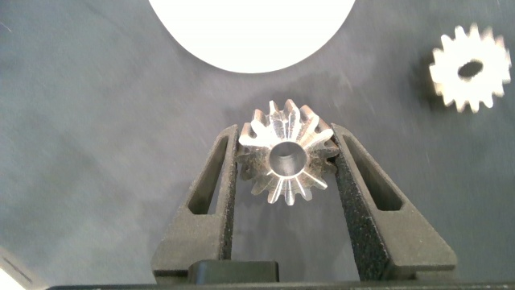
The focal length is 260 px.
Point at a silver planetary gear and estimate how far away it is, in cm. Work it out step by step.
Position in the image: (288, 166)
Endpoints: (282, 195), (294, 103)
Apparent size = sqrt((294 - 282)**2 + (195 - 103)**2) = 93 px
True size ~ 3.8 cm
Depth = focal length * true size / apparent size = 260 * 3.8 / 93 = 10.6 cm
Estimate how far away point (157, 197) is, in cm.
19.2
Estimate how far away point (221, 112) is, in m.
0.180
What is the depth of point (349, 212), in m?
0.092
